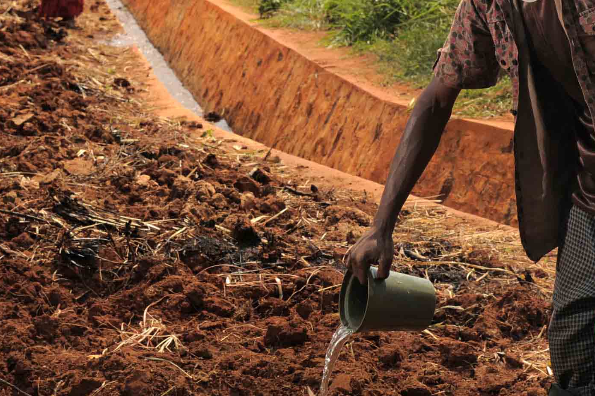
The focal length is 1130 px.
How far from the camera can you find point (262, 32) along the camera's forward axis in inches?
383

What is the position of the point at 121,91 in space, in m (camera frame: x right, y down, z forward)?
(-1.44, -0.87, 9.32)

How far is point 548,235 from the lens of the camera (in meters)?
2.89

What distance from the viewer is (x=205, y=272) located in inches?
199

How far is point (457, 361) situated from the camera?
170 inches

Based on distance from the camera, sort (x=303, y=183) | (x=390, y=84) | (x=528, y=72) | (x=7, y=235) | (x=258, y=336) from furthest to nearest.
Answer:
(x=390, y=84) → (x=303, y=183) → (x=7, y=235) → (x=258, y=336) → (x=528, y=72)

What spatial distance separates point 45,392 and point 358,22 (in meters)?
5.52

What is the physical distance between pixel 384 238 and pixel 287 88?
6.06 metres

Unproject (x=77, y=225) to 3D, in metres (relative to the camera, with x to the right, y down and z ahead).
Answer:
(-1.05, 0.13, 5.44)

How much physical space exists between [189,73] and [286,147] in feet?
11.6

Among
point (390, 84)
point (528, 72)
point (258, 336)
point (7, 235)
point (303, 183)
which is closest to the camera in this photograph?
point (528, 72)

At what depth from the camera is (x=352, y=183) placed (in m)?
6.47

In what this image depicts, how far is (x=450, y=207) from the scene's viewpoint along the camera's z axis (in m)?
6.41

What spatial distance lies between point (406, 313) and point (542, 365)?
4.47 feet

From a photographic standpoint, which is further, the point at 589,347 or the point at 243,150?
the point at 243,150

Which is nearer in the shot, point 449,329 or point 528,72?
point 528,72

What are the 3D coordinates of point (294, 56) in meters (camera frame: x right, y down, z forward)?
(-0.02, -1.11, 8.87)

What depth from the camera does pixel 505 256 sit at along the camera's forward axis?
5.35 m

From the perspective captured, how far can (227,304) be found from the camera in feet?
15.6

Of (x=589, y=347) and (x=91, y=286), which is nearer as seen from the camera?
(x=589, y=347)

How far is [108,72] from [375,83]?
11.1 feet

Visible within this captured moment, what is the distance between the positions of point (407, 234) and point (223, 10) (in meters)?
6.00

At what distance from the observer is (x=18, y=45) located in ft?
33.8
